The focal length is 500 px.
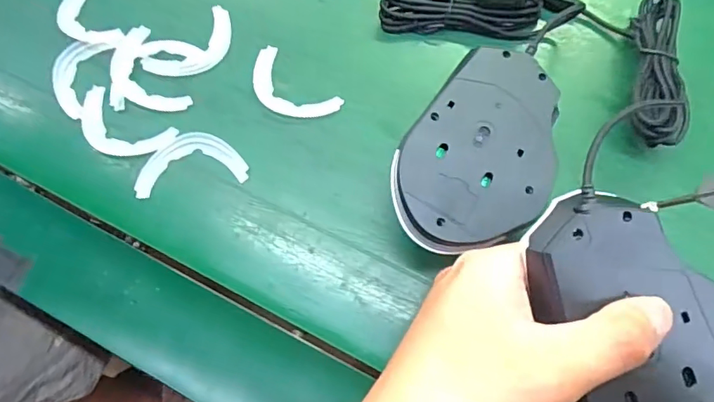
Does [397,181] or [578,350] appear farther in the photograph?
[397,181]

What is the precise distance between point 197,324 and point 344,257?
8.3cm

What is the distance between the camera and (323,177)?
0.29 m

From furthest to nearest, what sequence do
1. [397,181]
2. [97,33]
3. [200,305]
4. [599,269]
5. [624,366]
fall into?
1. [97,33]
2. [200,305]
3. [397,181]
4. [599,269]
5. [624,366]

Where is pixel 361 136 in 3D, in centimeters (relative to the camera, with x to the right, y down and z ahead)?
(0.3, -3.9, 30.3)

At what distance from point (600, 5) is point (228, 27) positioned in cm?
24.9

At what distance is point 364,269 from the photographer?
0.27 metres

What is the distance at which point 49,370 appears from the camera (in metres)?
0.52

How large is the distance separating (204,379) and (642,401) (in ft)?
0.63

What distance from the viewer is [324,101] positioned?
31.3 cm

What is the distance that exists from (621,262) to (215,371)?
19.0 centimetres

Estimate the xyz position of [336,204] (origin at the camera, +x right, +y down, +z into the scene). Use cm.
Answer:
(-1.2, 0.2, 28.8)

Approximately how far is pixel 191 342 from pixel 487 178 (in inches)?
6.66

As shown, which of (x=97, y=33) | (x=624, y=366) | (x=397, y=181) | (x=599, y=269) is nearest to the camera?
(x=624, y=366)

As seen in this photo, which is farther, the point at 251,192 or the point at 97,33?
the point at 97,33

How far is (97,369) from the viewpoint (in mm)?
579

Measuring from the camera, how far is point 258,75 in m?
0.32

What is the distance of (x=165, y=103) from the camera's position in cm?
31.3

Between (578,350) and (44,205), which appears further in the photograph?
(44,205)

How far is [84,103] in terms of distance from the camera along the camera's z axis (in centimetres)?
31.9

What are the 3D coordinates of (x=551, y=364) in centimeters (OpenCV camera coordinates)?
(6.9, 5.8, 18.0)

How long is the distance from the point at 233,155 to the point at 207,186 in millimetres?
25

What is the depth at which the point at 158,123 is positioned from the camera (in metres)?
0.31
